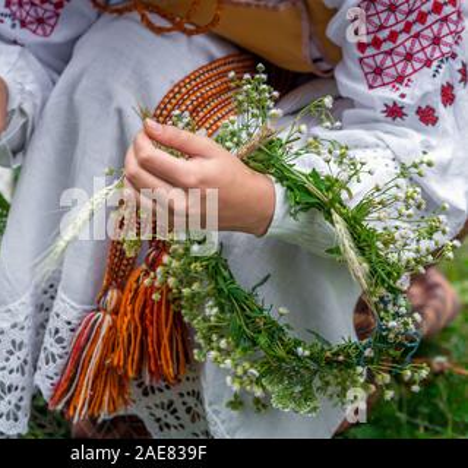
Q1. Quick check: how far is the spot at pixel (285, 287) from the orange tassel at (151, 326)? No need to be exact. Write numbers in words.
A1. Thirteen centimetres.

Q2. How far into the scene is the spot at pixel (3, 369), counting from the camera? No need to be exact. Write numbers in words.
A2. One hundred forty-seven centimetres.

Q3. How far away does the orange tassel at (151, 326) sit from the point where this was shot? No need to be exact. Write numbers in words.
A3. One hundred forty-one centimetres.

